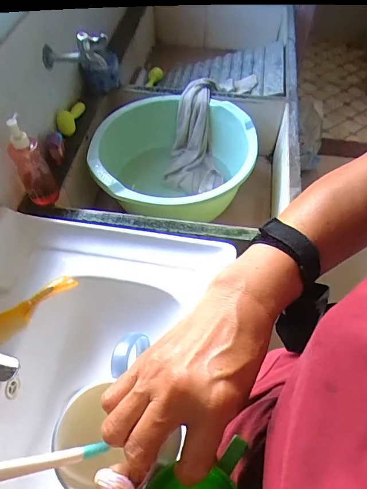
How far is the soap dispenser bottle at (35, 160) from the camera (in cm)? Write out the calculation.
Edge pixels: (9, 118), (50, 205)
Physical size across the line of sight ≈ 18.6 cm
Size in the image = √((50 − 9)² + (205 − 118)²) = 96 px
Focal length ≈ 380 px
Distance from the camera = focal length × physical size / size in the image = 380 × 18.6 / 96 = 73.6 cm
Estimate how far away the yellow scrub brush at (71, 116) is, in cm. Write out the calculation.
Edge pixels: (80, 101), (63, 136)
Physical size across the line of sight ≈ 9.5 cm
Size in the image = √((80 − 63)² + (136 − 101)²) = 39 px
Distance from the camera = focal length × physical size / size in the image = 380 × 9.5 / 39 = 92.6 cm
